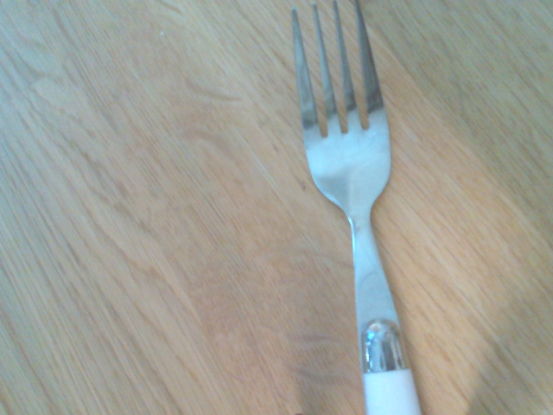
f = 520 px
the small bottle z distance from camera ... no small bottle in this image
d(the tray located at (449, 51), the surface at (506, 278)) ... tray not visible
the fork z distance from camera ... 16.7 centimeters
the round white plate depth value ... no round white plate in view
